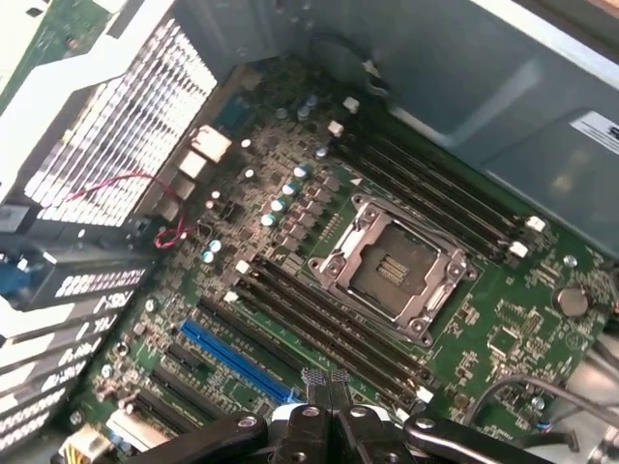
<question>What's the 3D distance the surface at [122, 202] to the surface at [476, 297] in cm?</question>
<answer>24.3 centimetres</answer>
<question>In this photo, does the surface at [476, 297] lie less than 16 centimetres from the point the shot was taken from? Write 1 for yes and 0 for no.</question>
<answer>0</answer>
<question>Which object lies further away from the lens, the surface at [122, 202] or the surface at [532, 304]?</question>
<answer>the surface at [532, 304]</answer>
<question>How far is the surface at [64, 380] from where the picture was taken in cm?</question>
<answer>26.1 centimetres</answer>
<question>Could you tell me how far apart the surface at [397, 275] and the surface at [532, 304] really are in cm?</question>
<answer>9.7 centimetres</answer>
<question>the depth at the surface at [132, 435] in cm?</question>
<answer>26.4 centimetres</answer>
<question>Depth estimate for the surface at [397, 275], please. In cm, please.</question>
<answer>27.1 centimetres</answer>
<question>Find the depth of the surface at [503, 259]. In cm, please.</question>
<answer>25.6 centimetres</answer>
